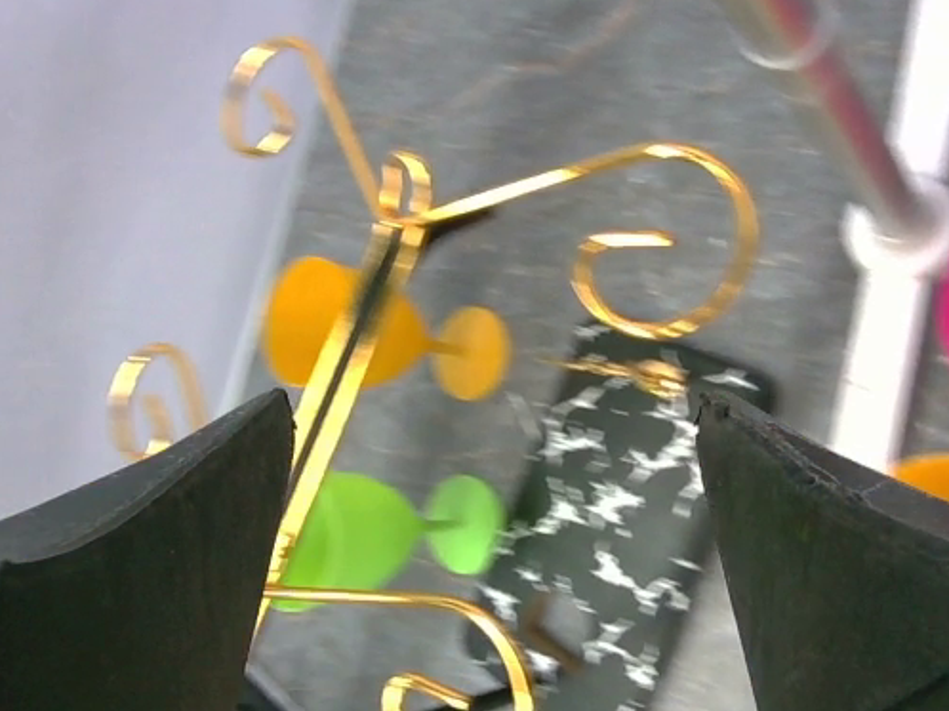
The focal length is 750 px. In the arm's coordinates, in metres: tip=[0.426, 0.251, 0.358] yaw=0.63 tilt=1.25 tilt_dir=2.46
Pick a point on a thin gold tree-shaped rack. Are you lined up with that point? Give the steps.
Thin gold tree-shaped rack: pixel (334, 376)
Where the gripper would land if lowered vertically: (873, 492)
Offset right in the picture ≈ -0.123 m
Offset up in the picture ≈ 0.035 m
Picture right, in the arm's axes = (cos(yaw), sin(yaw)) = (cos(0.63), sin(0.63)) = (0.808, 0.589)
Picture up, in the arm's axes = (-sin(yaw), cos(yaw)) = (-0.589, 0.808)
Move = offset right × picture right + offset up × picture up = -0.123 × (0.808, 0.589) + 0.035 × (-0.589, 0.808) = (-0.120, -0.044) m
Target = tip + move = (0.426, 0.251) + (-0.120, -0.044) = (0.306, 0.207) m
Length of the move = √((-0.120)² + (-0.044)²) = 0.128 m
Lined up (within 0.02 m)? 0.128 ≥ 0.02, so no
